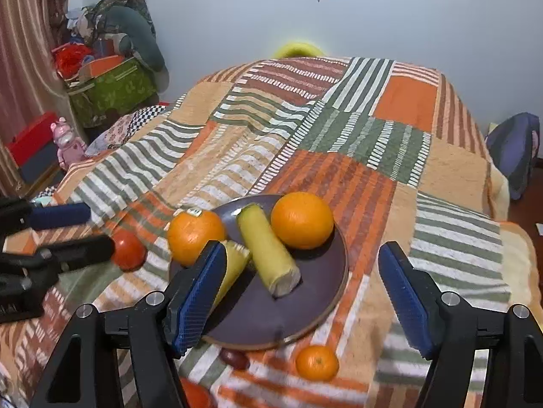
Estimate depth: the bedspread at x=380, y=137. No need to be exact. Write numbers in words. Answer: forty centimetres
depth of the red tomato at x=129, y=255
No need to be exact. Write numbers in words. Answer: twenty-six centimetres
What does the orange at x=302, y=222 measure across? No need to be exact. Write numbers in words. Answer: six centimetres
What's the 3D distance the bedspread at x=380, y=137 to the red tomato at x=129, y=255? No need to be exact. Write numbers in words. Answer: thirty-nine centimetres
How distant is the orange at x=302, y=222 from the plate at x=250, y=320? No need to be exact. Write numbers in words. Answer: eleven centimetres
